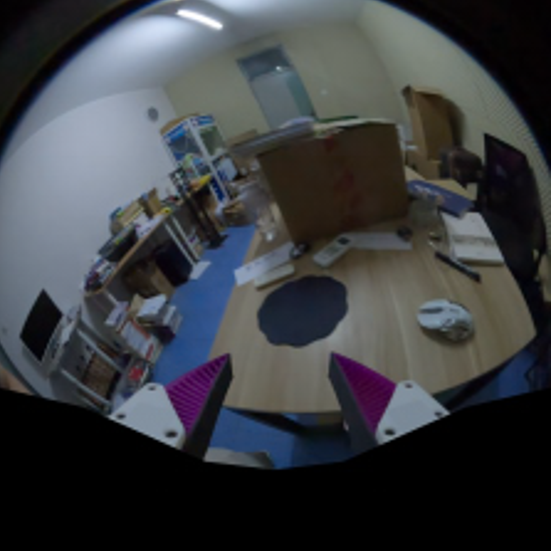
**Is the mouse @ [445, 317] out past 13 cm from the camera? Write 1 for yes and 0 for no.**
1

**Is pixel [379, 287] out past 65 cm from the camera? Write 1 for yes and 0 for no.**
0

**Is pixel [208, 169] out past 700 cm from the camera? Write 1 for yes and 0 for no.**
0

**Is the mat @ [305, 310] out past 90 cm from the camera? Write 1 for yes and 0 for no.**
0

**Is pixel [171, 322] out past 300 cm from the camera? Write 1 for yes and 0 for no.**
0

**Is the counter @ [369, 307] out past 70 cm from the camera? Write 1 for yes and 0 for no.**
0

